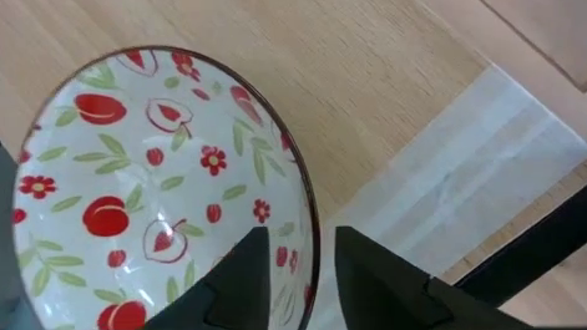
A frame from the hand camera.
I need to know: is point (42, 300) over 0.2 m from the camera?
nope
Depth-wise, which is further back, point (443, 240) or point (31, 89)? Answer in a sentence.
Of point (443, 240) and point (31, 89), the more remote from the camera is point (31, 89).
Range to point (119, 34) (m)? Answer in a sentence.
The range from the camera to point (119, 34) is 0.194 m.
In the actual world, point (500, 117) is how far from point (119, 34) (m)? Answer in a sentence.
The distance of point (500, 117) from point (119, 34) is about 0.170 m.
